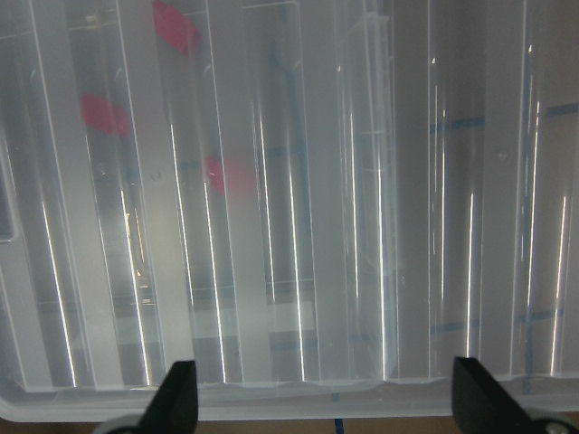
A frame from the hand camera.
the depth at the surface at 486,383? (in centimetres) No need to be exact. 13 centimetres
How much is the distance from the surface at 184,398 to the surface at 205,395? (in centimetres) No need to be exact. 22 centimetres
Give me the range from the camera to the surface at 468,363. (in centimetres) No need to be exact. 14 centimetres
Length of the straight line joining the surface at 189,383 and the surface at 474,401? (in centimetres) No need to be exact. 9 centimetres
